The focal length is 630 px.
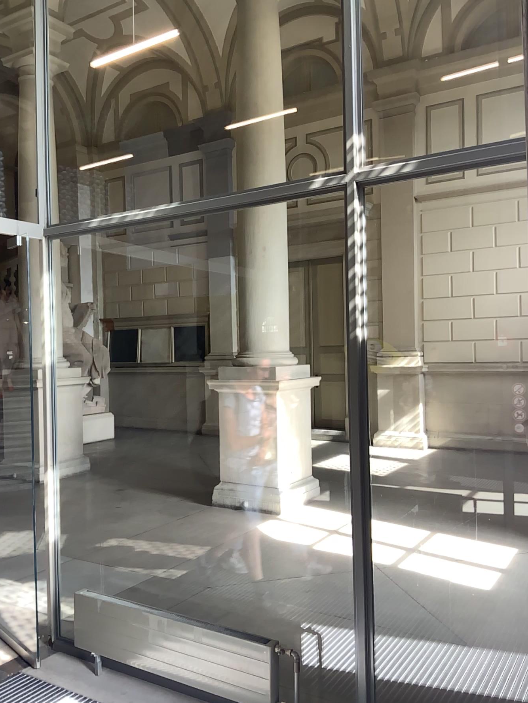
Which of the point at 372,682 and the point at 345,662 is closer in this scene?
the point at 372,682

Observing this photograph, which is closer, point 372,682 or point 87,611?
point 372,682

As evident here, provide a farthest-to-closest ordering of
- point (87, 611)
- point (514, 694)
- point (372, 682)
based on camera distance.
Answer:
point (87, 611)
point (514, 694)
point (372, 682)

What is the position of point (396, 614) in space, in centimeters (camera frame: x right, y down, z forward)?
(78, 156, 376)

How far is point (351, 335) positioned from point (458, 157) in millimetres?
775

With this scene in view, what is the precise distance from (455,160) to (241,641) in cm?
218

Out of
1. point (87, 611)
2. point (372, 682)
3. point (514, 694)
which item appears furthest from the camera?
point (87, 611)

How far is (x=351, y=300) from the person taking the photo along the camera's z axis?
2.48 m

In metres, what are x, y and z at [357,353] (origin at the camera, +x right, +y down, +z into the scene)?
(0.37, 0.01, 2.51)

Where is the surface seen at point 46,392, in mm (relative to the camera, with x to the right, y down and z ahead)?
(-1219, 227, 3554)

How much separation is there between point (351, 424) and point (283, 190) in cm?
105

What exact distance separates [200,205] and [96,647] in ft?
7.56

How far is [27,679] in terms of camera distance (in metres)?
3.20

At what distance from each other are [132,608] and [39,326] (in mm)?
1608

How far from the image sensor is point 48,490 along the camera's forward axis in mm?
3576

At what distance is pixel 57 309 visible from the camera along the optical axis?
144 inches

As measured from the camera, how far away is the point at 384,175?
2.52 meters

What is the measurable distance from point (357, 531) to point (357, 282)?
1.01m

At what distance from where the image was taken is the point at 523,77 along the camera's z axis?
62.7 inches

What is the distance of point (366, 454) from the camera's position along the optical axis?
2.55 meters

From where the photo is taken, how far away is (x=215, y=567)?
4725 millimetres

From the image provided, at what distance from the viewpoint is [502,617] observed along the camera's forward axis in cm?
369

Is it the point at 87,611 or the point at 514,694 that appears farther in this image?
the point at 87,611
